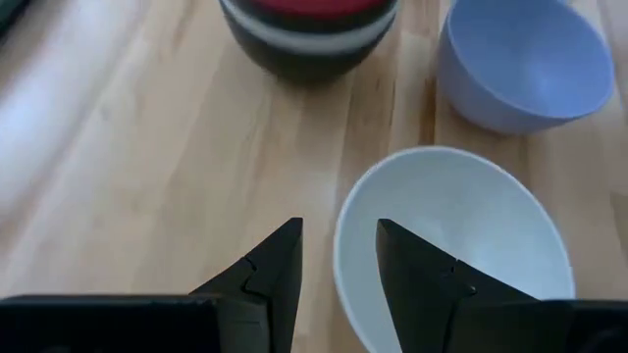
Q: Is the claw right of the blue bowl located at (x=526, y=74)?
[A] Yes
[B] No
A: [B] No
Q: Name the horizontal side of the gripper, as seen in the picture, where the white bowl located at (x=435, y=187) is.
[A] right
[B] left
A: [A] right
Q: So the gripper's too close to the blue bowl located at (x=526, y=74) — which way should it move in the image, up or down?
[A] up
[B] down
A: [B] down
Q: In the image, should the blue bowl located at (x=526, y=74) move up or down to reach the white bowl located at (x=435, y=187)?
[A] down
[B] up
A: [A] down
